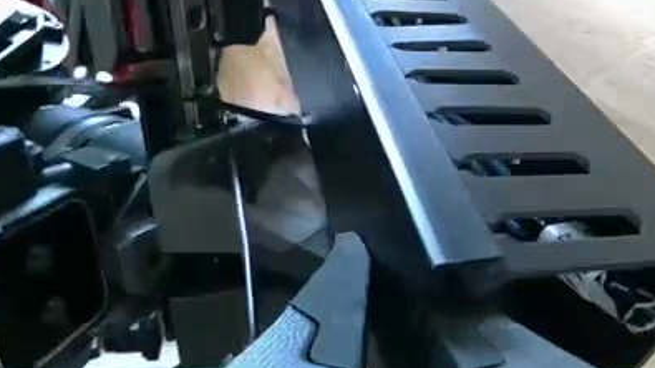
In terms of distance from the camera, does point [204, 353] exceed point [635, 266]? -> yep
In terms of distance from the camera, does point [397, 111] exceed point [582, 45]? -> nope
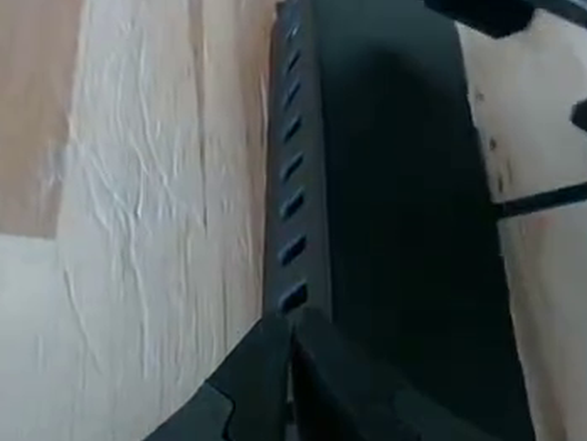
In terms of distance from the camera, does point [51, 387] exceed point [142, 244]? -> nope
